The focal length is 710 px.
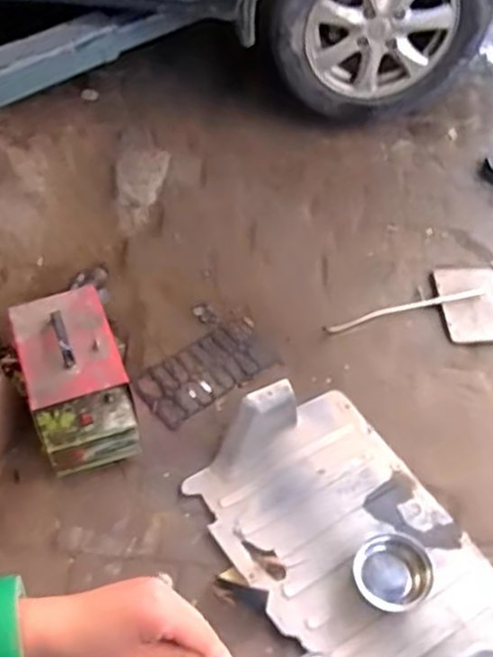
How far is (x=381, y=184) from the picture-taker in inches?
89.51

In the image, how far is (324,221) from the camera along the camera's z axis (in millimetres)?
2186

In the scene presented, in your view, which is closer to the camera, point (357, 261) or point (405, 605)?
point (405, 605)

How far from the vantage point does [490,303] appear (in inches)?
79.69

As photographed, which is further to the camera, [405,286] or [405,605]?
[405,286]

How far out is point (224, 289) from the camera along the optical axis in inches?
78.69

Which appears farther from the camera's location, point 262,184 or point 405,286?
point 262,184

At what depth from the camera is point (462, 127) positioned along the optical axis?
2457mm

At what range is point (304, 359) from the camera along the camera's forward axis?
1.87 meters

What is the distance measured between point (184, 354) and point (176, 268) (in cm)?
30.2

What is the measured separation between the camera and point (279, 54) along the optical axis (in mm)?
2199

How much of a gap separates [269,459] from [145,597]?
1230 millimetres

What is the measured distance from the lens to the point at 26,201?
2.10 metres

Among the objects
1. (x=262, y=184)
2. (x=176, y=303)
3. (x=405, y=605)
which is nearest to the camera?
(x=405, y=605)

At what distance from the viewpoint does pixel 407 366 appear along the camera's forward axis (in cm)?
190.1

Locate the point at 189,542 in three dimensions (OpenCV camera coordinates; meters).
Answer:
(-0.129, 0.488, 1.540)

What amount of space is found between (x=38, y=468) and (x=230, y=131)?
1280 mm

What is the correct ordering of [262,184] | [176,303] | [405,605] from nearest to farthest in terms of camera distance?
[405,605], [176,303], [262,184]

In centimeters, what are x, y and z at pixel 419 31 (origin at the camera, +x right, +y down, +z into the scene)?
(45.3, -77.7, 216.9)

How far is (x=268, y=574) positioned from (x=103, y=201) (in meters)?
1.21

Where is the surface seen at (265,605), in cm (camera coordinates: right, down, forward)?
(4.0, 59.4, 144.8)

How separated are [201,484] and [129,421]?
0.24 m

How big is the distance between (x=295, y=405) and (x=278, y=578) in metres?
0.42
